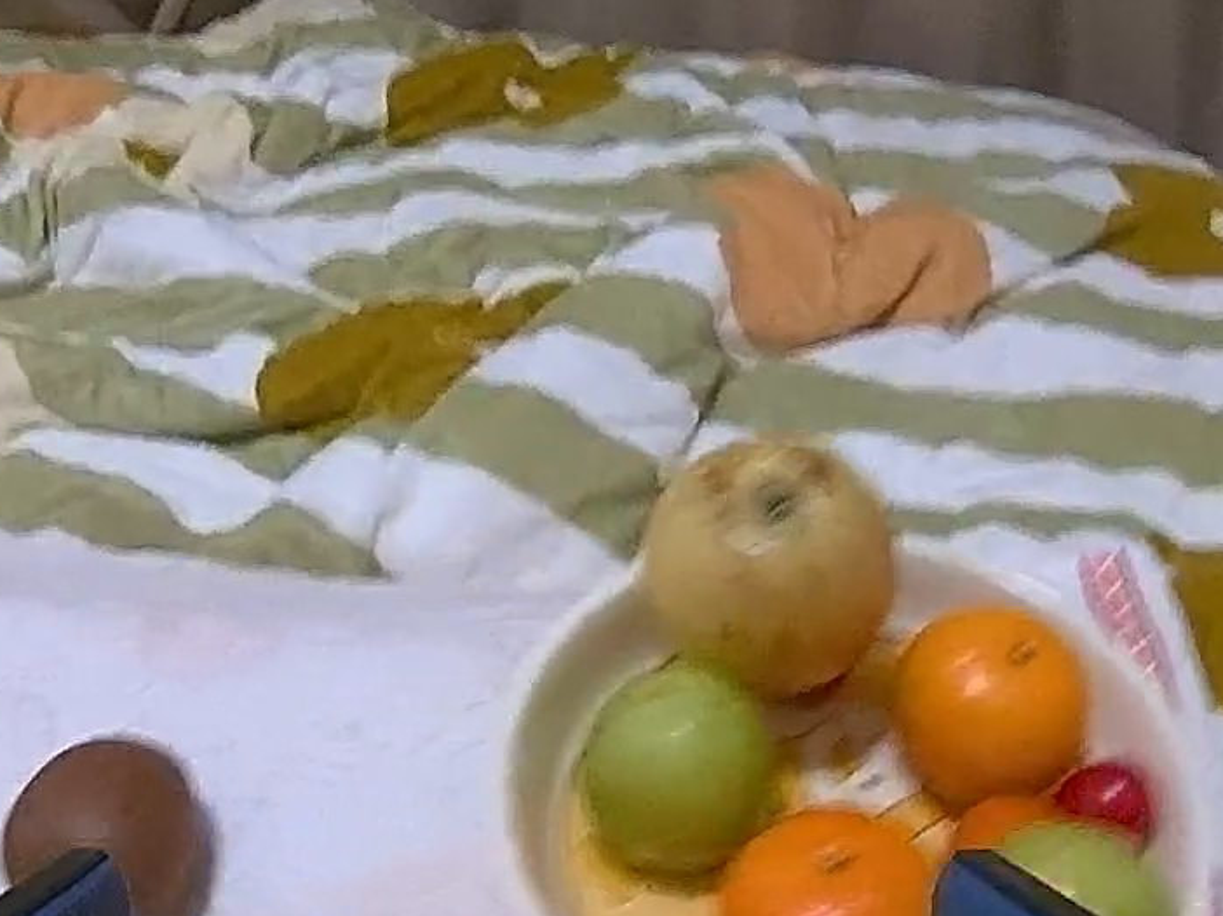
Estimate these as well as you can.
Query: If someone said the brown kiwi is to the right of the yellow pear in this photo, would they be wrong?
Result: yes
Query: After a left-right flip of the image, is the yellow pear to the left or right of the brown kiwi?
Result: left
